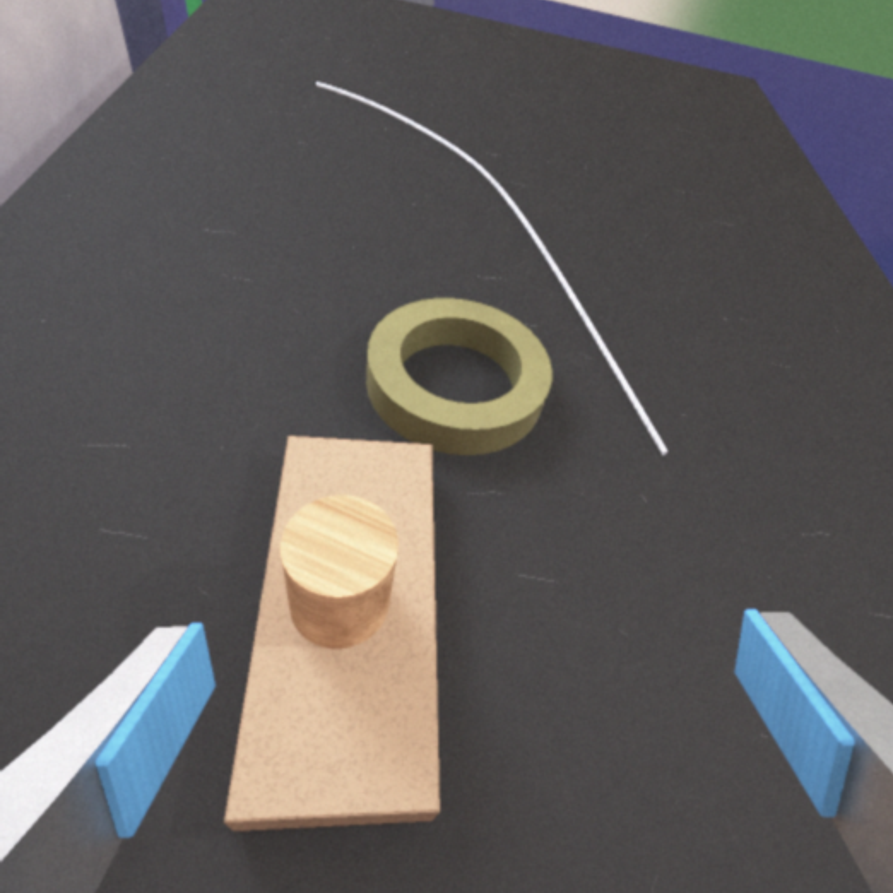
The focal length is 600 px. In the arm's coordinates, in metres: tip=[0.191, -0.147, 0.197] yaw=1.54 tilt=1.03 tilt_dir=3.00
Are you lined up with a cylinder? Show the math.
Cylinder: at (339, 570)
Where the gripper would land if lowered vertically: (414, 775)
Offset right in the image ≈ -0.034 m
Offset up in the image ≈ 0.056 m
Image right, in the arm's axes = (cos(yaw), sin(yaw)) = (cos(1.54), sin(1.54)) = (0.031, 1.000)
Image up, in the arm's axes = (-sin(yaw), cos(yaw)) = (-1.000, 0.031)
Move = offset right * image right + offset up * image up = -0.034 * (0.031, 1.000) + 0.056 * (-1.000, 0.031) = (-0.057, -0.032) m
Target = tip + move = (0.191, -0.147) + (-0.057, -0.032) = (0.134, -0.179) m
Length of the move = sqrt((-0.057)^2 + (-0.032)^2) = 0.065 m
Lined up (within 0.02 m)? 0.065 >= 0.02, so no
